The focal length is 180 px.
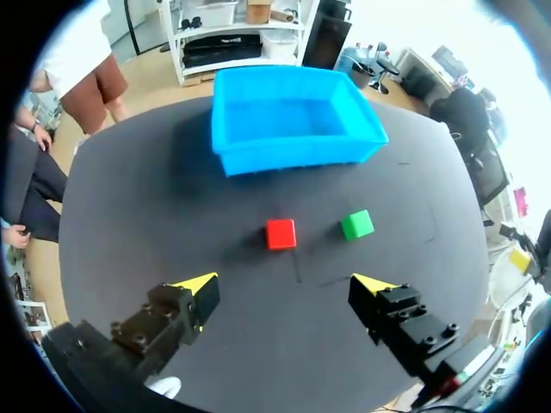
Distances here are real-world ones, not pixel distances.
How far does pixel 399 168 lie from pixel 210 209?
333mm

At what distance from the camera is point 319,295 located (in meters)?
0.208

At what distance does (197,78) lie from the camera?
3.821 ft

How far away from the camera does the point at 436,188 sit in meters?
0.303

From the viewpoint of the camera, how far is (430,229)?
0.875 feet

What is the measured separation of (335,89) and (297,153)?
19.1 centimetres

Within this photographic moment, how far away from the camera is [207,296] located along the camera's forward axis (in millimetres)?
90

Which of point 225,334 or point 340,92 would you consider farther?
point 340,92

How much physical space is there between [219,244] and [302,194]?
126mm

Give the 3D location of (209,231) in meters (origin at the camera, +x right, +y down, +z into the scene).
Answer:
(-0.092, 0.025, 0.212)

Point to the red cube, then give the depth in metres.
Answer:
[281,233], 0.195 metres

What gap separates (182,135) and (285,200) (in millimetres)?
200

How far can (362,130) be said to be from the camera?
24.9 cm

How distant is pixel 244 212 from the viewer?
22.5cm

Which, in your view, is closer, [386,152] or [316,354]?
[316,354]

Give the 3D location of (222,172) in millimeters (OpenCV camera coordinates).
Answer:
(-84, -52, 236)

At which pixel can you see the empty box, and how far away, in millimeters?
(293, 155), 215 millimeters

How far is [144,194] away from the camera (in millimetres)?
209

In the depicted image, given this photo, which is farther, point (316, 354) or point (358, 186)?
point (358, 186)
